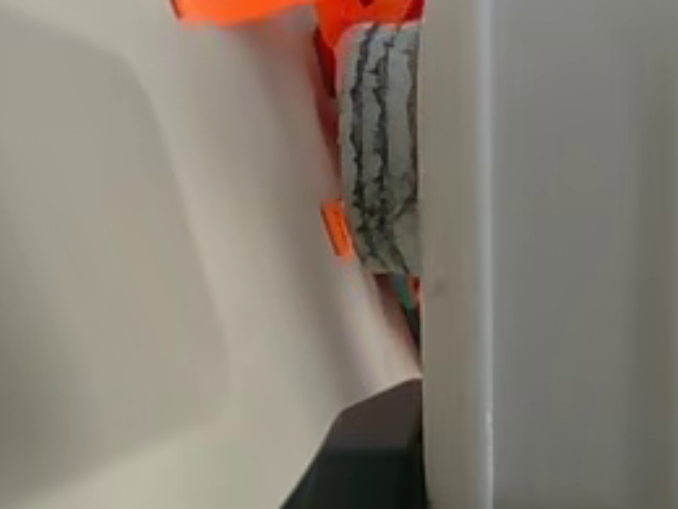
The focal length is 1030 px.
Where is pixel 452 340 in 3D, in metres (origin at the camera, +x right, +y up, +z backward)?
(0.007, -0.006, -0.067)

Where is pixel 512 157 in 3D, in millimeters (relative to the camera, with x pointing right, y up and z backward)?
(11, 6, -67)

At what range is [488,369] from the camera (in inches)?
2.57

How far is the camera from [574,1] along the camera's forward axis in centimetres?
6.8

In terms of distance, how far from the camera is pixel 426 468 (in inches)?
2.71

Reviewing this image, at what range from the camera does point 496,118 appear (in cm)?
6.8

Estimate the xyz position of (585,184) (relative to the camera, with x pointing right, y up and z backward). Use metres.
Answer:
(0.016, 0.005, -0.066)

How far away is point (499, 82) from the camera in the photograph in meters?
0.07

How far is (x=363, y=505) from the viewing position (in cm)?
6.7

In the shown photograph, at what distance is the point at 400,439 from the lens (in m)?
0.07

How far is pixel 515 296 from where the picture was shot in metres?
0.07

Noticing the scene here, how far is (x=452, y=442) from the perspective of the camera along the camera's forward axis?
0.216 feet
